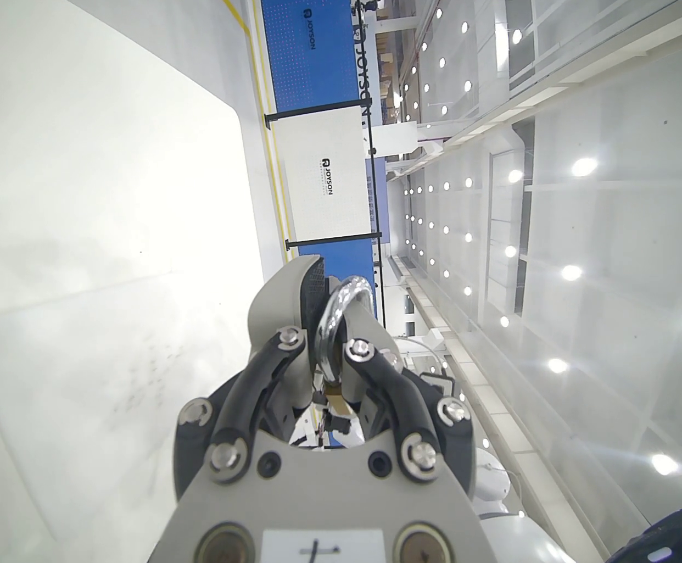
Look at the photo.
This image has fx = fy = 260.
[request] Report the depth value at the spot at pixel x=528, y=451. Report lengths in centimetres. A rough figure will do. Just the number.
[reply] 731
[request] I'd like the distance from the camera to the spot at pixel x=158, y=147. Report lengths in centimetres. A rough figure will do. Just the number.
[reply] 34
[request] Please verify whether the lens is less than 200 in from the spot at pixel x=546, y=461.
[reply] No.
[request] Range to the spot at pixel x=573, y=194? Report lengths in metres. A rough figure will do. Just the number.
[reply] 6.88
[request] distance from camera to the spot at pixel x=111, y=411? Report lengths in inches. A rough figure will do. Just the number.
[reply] 10
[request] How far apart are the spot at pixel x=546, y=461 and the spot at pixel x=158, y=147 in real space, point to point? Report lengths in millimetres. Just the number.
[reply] 10644
